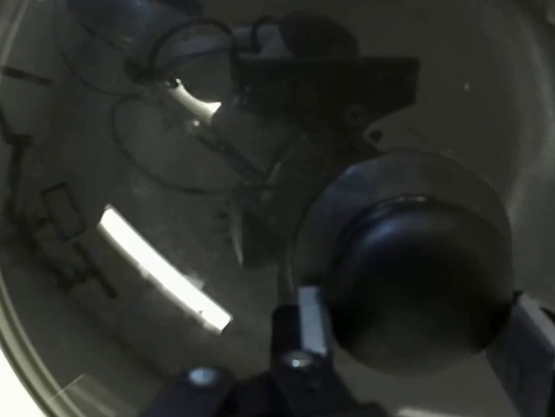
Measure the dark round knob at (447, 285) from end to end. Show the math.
Actual span ≈ 4.5 cm
Endpoints: (327, 285), (512, 285)
Apparent span = 512 - 327 = 185 px
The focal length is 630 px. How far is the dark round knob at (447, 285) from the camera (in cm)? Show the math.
Depth = focal length * actual span / apparent span = 630 * 4.5 / 185 = 15.3 cm
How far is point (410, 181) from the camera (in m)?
0.153
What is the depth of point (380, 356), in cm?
15.7
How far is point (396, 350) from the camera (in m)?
0.156
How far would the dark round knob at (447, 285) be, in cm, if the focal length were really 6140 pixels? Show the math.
Depth = focal length * actual span / apparent span = 6140 * 4.5 / 185 = 149.4 cm
